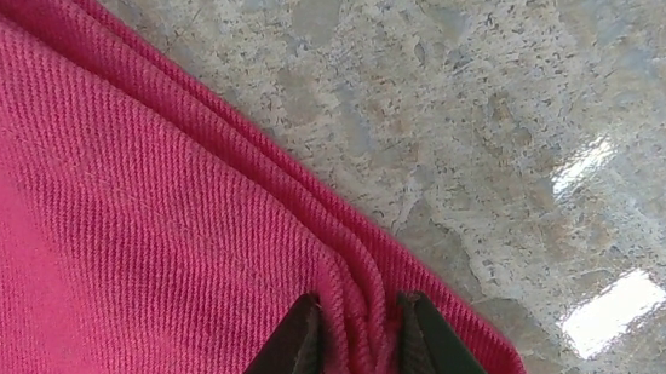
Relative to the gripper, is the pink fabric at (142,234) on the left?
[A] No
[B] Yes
B

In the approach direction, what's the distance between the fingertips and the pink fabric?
0.011 m

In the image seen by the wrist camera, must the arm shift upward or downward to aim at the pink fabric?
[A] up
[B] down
A

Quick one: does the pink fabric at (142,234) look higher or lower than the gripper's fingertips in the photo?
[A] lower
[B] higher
B

